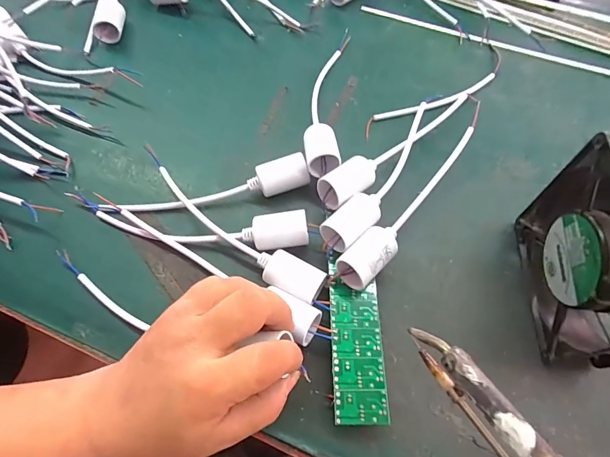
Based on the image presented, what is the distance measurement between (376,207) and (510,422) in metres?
0.171

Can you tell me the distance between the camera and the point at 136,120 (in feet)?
1.235

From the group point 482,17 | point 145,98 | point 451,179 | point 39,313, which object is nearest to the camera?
point 39,313

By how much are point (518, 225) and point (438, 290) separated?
9.3 cm

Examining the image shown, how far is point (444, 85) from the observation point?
1.322 feet

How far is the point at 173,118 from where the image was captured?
378mm

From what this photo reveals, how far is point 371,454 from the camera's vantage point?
25.3cm

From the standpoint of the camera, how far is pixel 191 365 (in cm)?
19.7

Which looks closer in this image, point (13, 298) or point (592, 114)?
point (13, 298)

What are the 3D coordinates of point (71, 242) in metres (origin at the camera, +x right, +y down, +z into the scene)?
(-0.203, 0.012, 0.327)

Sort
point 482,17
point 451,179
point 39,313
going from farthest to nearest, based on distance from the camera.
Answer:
1. point 482,17
2. point 451,179
3. point 39,313

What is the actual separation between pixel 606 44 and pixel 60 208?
59.3 centimetres

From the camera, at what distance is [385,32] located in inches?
17.40

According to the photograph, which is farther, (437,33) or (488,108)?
(437,33)

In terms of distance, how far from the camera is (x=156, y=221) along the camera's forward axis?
0.325 meters

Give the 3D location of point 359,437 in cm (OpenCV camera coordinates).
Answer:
(3.7, 14.3, 25.8)

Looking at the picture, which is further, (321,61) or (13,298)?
(321,61)

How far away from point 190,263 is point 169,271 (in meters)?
0.018

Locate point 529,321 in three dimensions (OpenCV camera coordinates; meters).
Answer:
(0.172, 0.071, 0.289)

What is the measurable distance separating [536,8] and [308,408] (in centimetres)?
51.5

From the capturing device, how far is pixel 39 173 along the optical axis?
34.8 cm

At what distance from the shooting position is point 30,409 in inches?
8.38

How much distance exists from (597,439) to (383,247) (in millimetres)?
188
